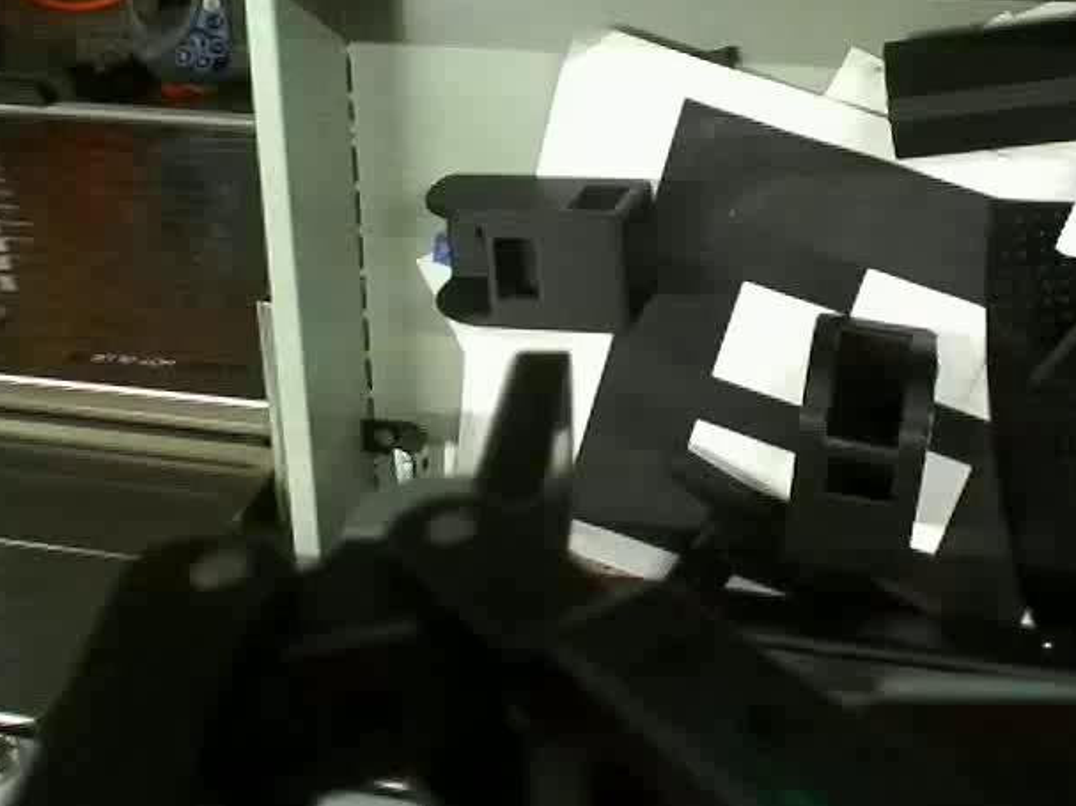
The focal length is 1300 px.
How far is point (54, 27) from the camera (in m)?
1.30
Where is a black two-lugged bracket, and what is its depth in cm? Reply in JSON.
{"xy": [550, 232], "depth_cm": 45.0}
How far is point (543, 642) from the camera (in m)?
0.09
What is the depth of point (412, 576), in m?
0.11
